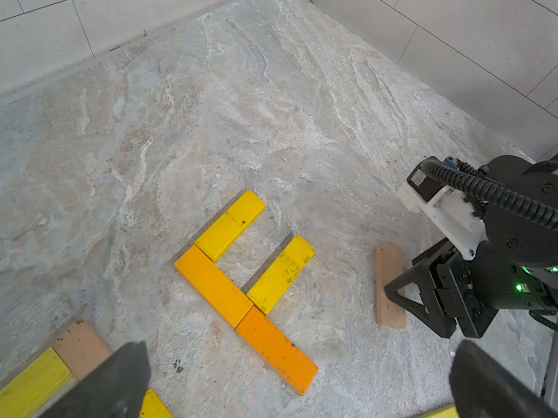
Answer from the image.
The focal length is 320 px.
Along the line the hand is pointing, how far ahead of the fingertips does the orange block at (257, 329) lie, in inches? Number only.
6.1

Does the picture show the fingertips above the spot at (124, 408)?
yes

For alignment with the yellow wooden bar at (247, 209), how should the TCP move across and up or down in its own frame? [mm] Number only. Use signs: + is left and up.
62, -124

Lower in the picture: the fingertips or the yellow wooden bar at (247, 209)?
the fingertips

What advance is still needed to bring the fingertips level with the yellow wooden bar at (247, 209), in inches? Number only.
10.1

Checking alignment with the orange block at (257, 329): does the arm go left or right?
left

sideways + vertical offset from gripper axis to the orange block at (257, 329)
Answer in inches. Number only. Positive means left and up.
1.6, -7.4

